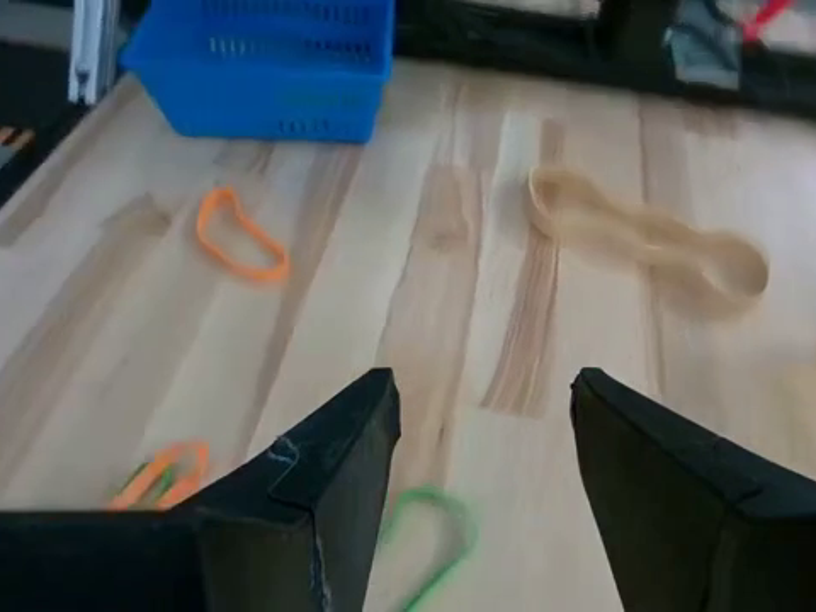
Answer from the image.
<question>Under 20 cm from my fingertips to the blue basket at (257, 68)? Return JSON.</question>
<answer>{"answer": false}</answer>
